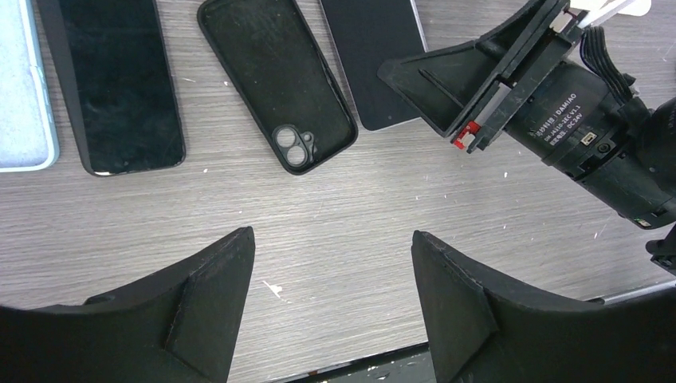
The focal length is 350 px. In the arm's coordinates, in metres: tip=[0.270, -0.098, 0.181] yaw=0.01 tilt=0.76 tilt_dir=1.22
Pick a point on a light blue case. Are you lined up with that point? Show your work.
Light blue case: pixel (29, 145)
Where the gripper would land if lowered straight down: (273, 182)
Error right in the picture ≈ -0.172 m
Error up in the picture ≈ 0.035 m
Picture right, in the arm's axes = (cos(yaw), sin(yaw)) = (cos(0.01), sin(0.01)) = (1.000, 0.010)
Picture up, in the arm's axes = (-sin(yaw), cos(yaw)) = (-0.010, 1.000)
Move = error right × picture right + error up × picture up = -0.172 × (1.000, 0.010) + 0.035 × (-0.010, 1.000) = (-0.172, 0.033) m
New position = tip + move = (0.270, -0.098) + (-0.172, 0.033) = (0.098, -0.065) m
Distance to move = √((-0.172)² + 0.033²) = 0.175 m
Lined up (within 0.02 m)? 0.175 ≥ 0.02, so no
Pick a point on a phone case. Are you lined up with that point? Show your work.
Phone case: pixel (257, 31)
Where the gripper would land if lowered straight down: (273, 182)
Error right in the picture ≈ -0.012 m
Error up in the picture ≈ 0.123 m
Picture right, in the arm's axes = (cos(yaw), sin(yaw)) = (cos(0.01), sin(0.01)) = (1.000, 0.010)
Picture up, in the arm's axes = (-sin(yaw), cos(yaw)) = (-0.010, 1.000)
Move = error right × picture right + error up × picture up = -0.012 × (1.000, 0.010) + 0.123 × (-0.010, 1.000) = (-0.013, 0.123) m
New position = tip + move = (0.270, -0.098) + (-0.013, 0.123) = (0.257, 0.025) m
Distance to move = √((-0.013)² + 0.123²) = 0.124 m
Lined up (within 0.02 m)? 0.124 ≥ 0.02, so no
